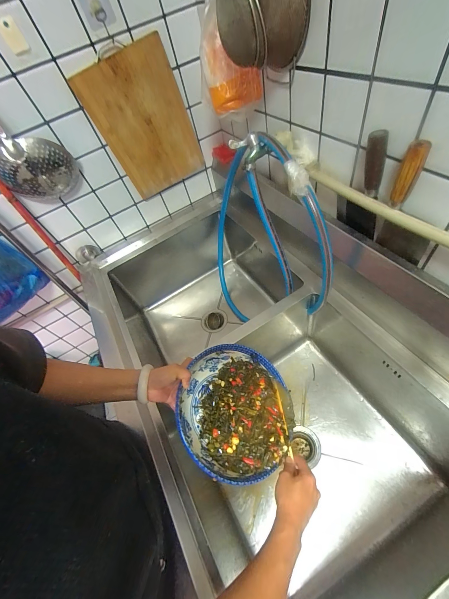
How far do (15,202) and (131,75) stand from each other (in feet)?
1.54

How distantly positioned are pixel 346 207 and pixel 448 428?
50.2 centimetres

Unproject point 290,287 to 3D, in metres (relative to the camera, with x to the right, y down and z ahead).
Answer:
(0.193, -0.034, 0.729)

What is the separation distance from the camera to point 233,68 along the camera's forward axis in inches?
22.53

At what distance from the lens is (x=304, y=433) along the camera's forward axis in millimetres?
749

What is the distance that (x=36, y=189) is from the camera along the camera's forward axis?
2.338ft

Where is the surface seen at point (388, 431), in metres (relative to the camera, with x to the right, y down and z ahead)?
(0.450, 0.363, 0.687)

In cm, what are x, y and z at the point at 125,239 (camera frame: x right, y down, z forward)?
(-38.8, -23.6, 98.5)

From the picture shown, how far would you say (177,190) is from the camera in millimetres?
965

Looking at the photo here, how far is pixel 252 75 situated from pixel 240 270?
69.7cm

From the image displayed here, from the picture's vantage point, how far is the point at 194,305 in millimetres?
1111

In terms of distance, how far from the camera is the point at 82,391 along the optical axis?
422 millimetres

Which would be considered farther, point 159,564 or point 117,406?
point 117,406

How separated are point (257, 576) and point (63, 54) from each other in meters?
1.04

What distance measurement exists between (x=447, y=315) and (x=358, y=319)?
7.21 inches

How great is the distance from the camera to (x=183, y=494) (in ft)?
1.59

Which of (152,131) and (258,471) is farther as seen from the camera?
(152,131)

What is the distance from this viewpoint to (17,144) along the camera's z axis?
24.02 inches

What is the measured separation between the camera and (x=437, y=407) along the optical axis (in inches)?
19.61

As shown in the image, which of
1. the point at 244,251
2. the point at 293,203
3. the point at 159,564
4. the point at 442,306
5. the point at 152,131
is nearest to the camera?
the point at 159,564

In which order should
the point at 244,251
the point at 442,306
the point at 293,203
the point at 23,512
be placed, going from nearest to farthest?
the point at 23,512, the point at 442,306, the point at 293,203, the point at 244,251

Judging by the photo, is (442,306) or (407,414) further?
(407,414)

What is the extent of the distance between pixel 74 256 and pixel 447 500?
4.241 ft
